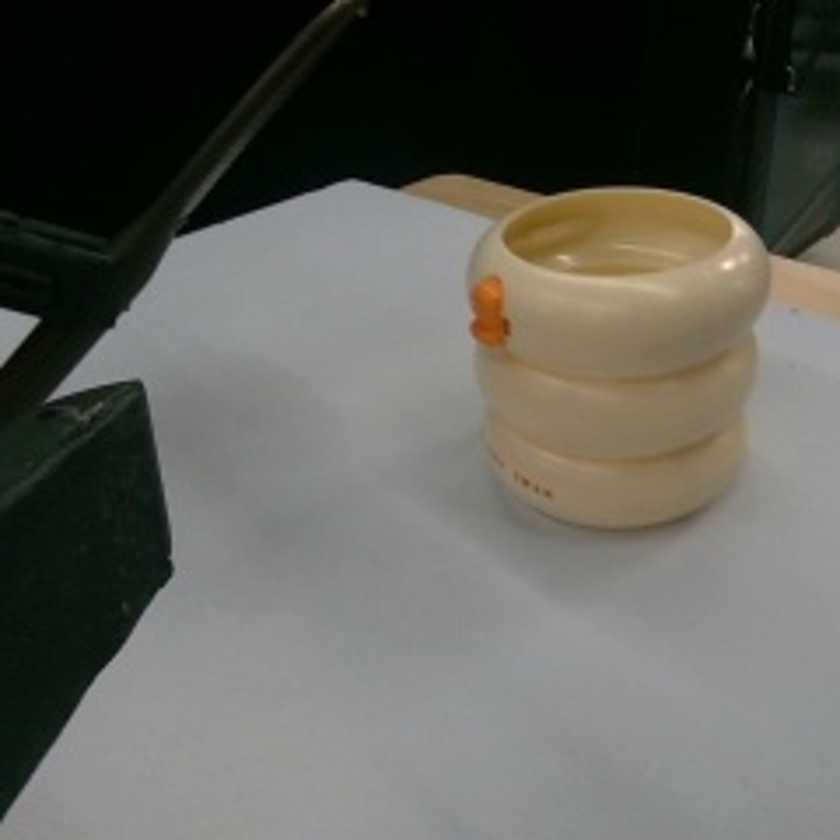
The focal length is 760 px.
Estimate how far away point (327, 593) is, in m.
0.27
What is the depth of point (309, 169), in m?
1.35
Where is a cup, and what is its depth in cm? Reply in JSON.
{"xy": [621, 351], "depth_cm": 23.1}
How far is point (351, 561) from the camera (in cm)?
27.8
